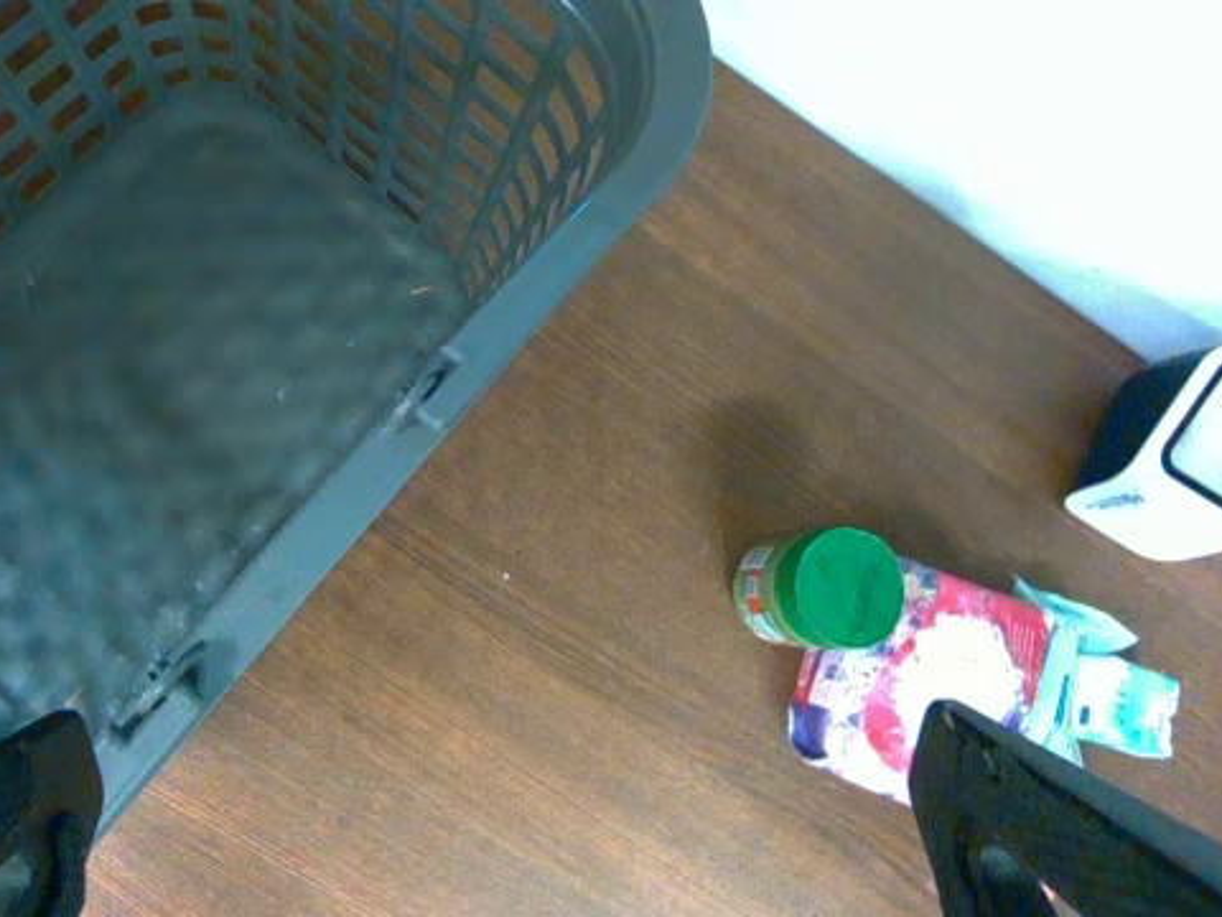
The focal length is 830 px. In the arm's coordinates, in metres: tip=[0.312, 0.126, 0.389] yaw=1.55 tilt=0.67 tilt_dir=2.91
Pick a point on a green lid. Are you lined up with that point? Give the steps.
Green lid: at (841, 584)
Spot straight below the gripper: (394, 651)
Offset right in the picture ≈ 0.236 m
Offset up in the picture ≈ 0.038 m
Picture right, in the arm's axes = (cos(yaw), sin(yaw)) = (cos(1.55), sin(1.55)) = (0.021, 1.000)
Picture up, in the arm's axes = (-sin(yaw), cos(yaw)) = (-1.000, 0.021)
Move = offset right * picture right + offset up * picture up = 0.236 * (0.021, 1.000) + 0.038 * (-1.000, 0.021) = (-0.033, 0.237) m
New position = tip + move = (0.312, 0.126) + (-0.033, 0.237) = (0.279, 0.363) m
Length of the move = sqrt((-0.033)^2 + 0.237^2) = 0.239 m
Lined up (within 0.02 m)? 0.239 >= 0.02, so no
